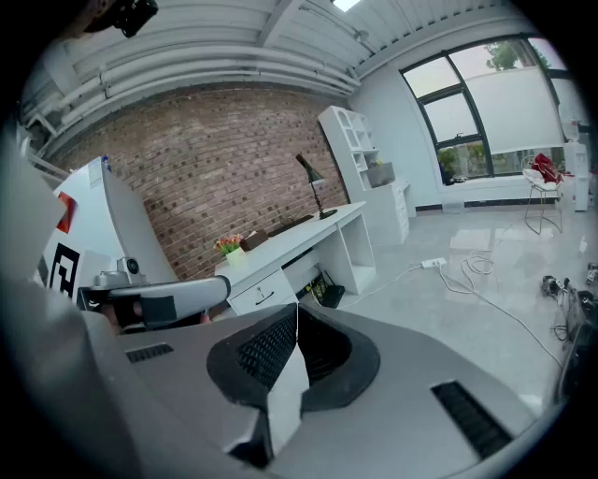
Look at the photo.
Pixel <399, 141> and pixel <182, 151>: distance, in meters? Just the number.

2.98

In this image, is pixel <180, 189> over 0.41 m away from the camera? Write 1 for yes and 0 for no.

1

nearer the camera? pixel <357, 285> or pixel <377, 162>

pixel <357, 285>

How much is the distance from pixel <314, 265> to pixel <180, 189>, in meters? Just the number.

1.35

